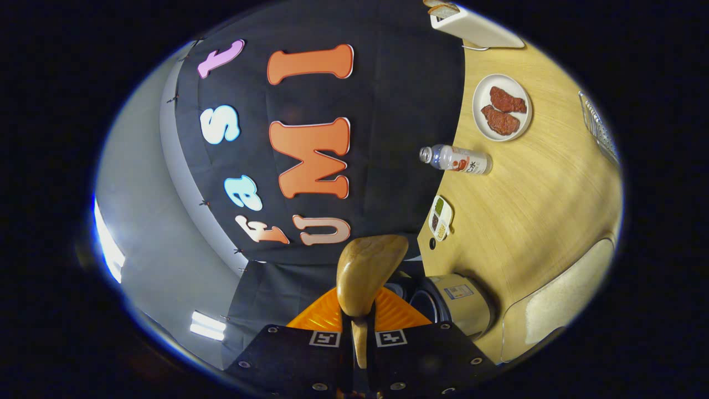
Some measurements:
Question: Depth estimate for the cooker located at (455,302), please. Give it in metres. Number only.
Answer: 0.257

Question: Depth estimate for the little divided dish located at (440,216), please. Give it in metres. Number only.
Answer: 0.629

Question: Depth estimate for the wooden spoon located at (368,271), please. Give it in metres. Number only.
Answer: 0.085

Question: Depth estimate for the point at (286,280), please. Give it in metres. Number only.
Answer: 1.069

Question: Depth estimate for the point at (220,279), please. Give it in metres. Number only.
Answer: 1.314

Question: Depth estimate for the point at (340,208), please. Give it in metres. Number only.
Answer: 0.814

